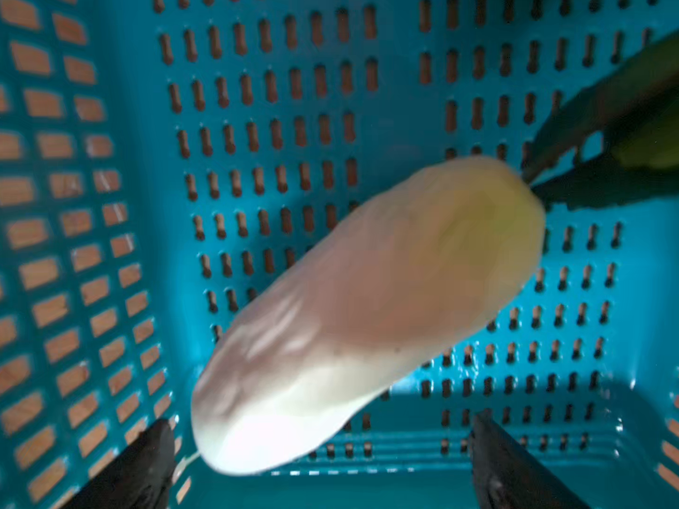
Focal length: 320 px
- the camera and the spot at pixel (379, 440) more than 0.09 meters apart?
- yes
- Along the viewing direction, how far away is the spot at pixel (507, 260)?
- 0.081 meters
- Where along the depth axis is the spot at pixel (141, 249), counting from the camera?
- 0.117 meters
- Quick one: the spot at pixel (191, 368) or the spot at pixel (105, 33), which is farther out from the camera?
- the spot at pixel (191, 368)
